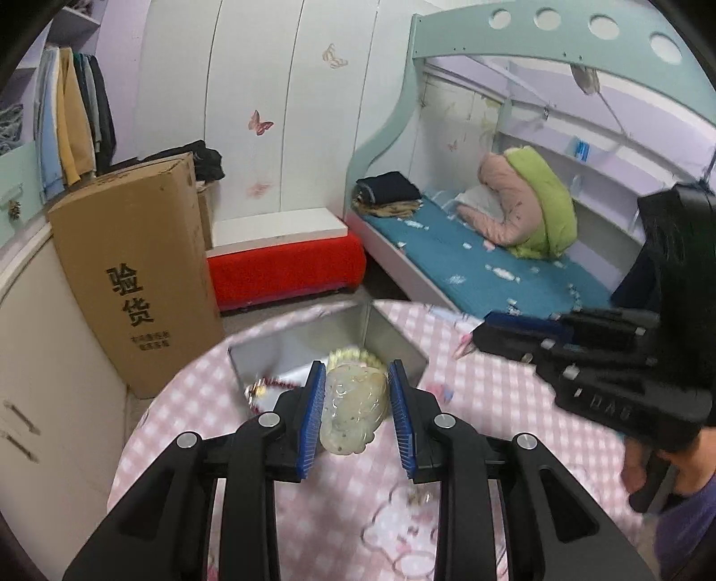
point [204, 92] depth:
85.7cm
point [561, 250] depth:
123.6cm
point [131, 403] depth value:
80.8cm
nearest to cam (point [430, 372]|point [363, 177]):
point [430, 372]
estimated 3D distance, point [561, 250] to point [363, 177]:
121.1cm
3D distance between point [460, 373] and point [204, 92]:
144.8cm
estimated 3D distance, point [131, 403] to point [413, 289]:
131.5cm
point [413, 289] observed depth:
112.2cm
